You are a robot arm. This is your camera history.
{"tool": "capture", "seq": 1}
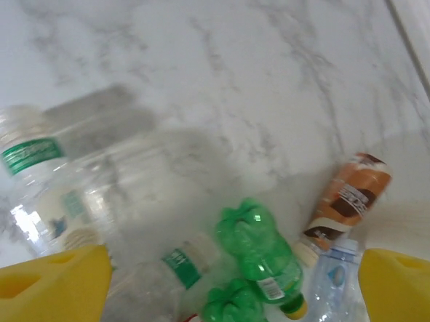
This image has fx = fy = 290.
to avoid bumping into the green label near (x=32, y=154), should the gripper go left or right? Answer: right
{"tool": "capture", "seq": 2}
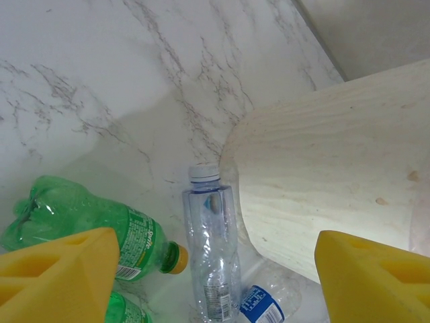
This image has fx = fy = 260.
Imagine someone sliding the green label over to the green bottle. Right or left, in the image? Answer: left
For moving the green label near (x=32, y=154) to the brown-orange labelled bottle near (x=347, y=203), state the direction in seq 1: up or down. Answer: down
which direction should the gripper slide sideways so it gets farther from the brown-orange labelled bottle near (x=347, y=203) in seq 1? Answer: left
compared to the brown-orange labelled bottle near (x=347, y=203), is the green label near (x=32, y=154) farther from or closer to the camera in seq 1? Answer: closer
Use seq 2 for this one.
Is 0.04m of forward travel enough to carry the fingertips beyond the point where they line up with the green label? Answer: no
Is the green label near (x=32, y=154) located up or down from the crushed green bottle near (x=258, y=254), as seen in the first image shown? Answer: up
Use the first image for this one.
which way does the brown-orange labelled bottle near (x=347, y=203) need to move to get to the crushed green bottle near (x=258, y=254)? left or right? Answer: left
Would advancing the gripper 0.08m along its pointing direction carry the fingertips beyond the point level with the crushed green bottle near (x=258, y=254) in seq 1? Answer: no
